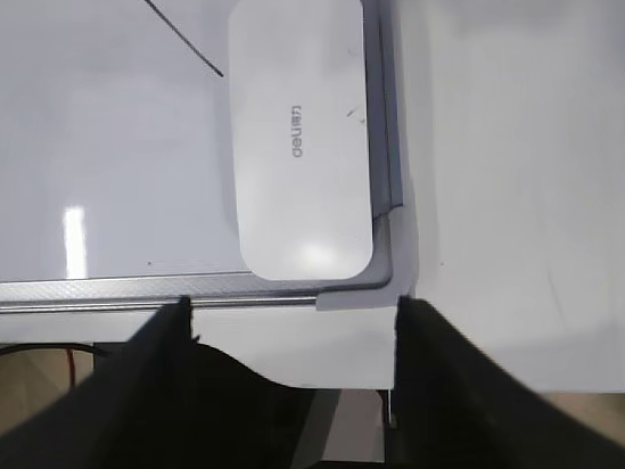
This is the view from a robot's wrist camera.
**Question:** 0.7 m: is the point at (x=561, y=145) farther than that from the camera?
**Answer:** No.

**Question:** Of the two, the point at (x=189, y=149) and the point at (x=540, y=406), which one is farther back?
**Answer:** point at (x=189, y=149)

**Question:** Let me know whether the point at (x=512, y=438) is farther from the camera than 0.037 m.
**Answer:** Yes.

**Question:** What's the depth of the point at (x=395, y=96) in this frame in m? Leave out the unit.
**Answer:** 0.271

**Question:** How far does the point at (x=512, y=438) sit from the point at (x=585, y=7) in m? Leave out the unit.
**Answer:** 0.249

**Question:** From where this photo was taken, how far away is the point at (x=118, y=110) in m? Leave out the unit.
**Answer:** 0.290

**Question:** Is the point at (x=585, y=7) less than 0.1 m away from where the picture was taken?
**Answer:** No.

